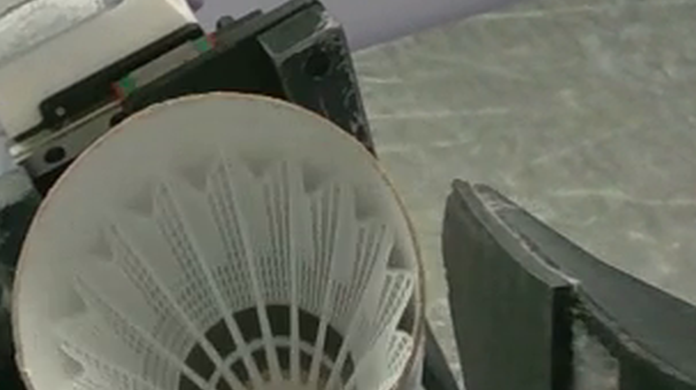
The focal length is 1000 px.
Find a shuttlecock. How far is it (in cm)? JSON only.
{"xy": [221, 258], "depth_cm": 18.2}
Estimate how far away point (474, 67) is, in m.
0.792
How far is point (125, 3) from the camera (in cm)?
25.0
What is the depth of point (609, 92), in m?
0.730
